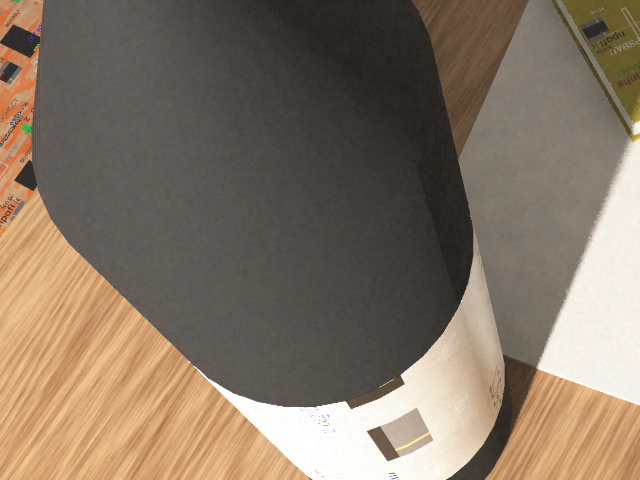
the spot at (70,60)–the spot at (386,317) distance (inches) ... 4
measured depth of the spot at (349,362) (inches) ... 10
distance camera to the spot at (627,68) (inches) ... 18
